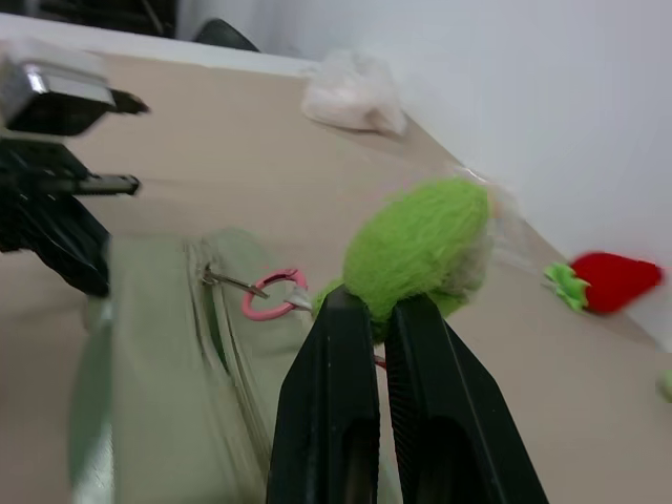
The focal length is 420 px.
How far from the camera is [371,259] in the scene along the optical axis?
0.279ft

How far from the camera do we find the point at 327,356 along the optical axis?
2.67 inches

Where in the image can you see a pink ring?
(271,297)

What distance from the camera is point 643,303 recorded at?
0.525 metres

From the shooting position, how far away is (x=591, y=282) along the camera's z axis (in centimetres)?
52.4

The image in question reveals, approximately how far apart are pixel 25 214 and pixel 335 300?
0.623ft

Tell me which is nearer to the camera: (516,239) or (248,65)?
(516,239)

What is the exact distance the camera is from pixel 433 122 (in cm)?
76.3

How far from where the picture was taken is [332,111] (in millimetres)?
677

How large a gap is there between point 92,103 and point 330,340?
0.676ft

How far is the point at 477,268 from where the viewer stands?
3.69 inches

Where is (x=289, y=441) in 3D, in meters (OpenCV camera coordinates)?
(-0.006, 0.028, 0.061)

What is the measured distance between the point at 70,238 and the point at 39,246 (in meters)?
0.015

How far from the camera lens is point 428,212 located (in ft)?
0.289

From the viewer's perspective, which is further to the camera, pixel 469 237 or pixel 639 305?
pixel 639 305

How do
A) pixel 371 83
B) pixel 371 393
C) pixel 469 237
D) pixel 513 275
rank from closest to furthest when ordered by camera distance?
pixel 371 393 → pixel 469 237 → pixel 513 275 → pixel 371 83

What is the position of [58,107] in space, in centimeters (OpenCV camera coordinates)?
(-13.4, -7.1, 20.1)

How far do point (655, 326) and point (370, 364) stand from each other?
1.990ft
